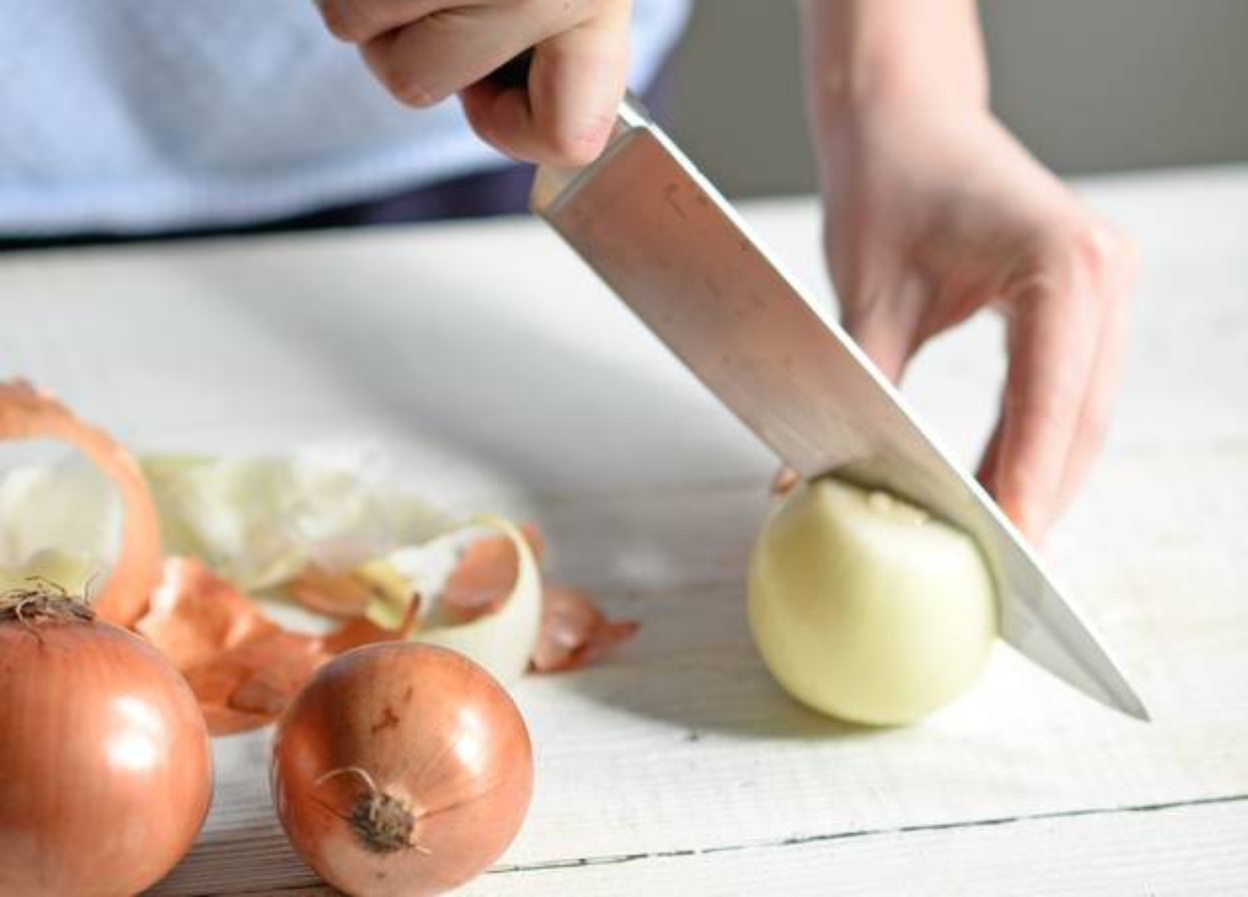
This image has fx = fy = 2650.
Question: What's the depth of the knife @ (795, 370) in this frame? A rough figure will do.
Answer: 669mm.

